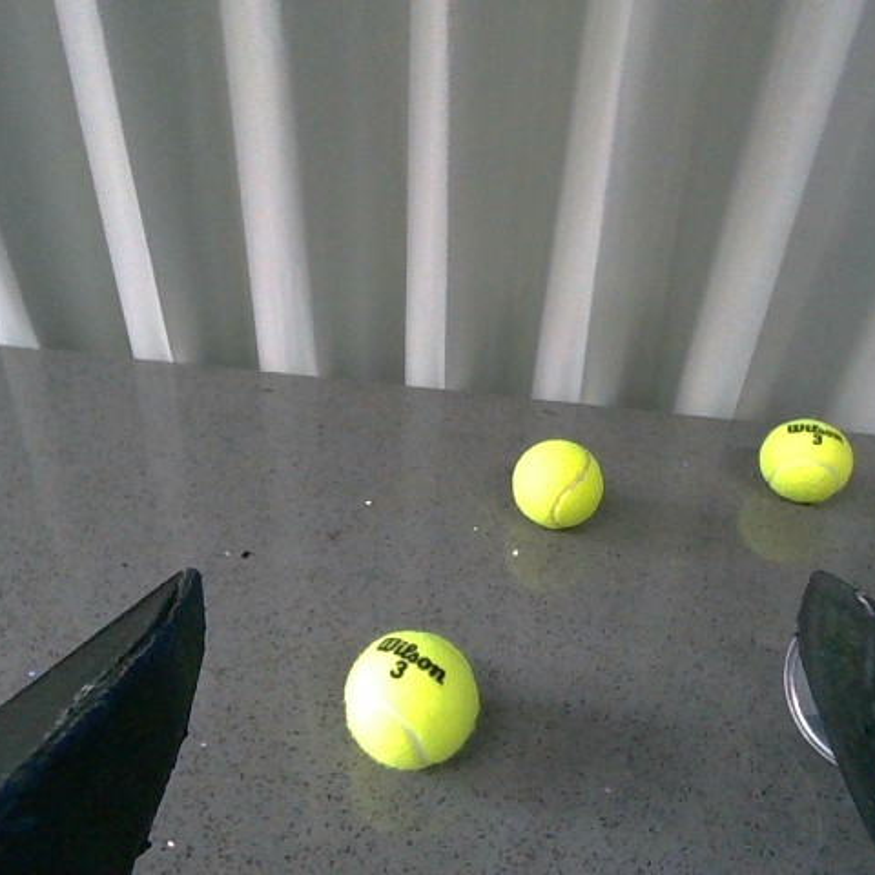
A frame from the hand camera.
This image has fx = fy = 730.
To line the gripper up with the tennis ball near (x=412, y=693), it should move 0.02 m to the left and 0.20 m down.
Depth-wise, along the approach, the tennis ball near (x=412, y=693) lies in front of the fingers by 0.16 m.
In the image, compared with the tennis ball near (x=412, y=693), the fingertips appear higher.
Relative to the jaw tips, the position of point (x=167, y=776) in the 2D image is lower.
